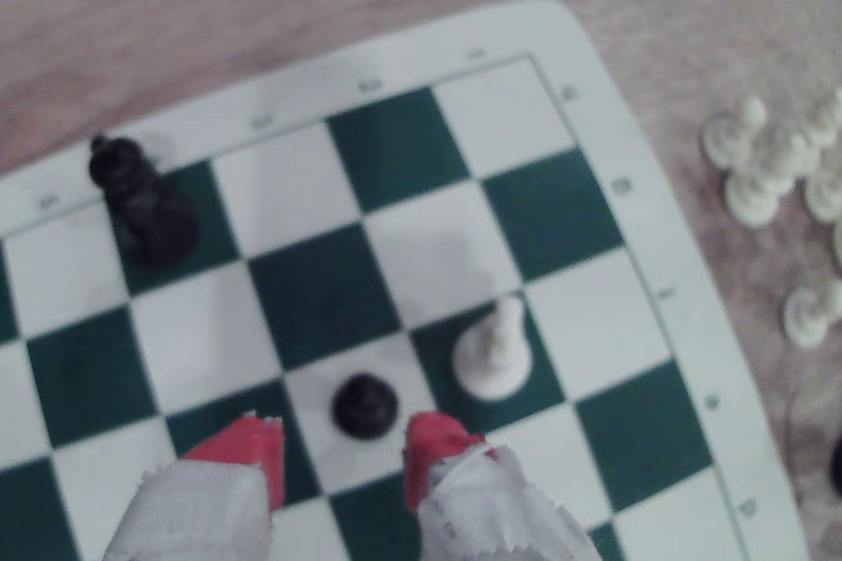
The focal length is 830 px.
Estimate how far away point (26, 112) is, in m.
0.275
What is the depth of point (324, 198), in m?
0.256
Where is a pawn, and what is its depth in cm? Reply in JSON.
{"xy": [364, 403], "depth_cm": 21.9}
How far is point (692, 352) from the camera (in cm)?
23.2
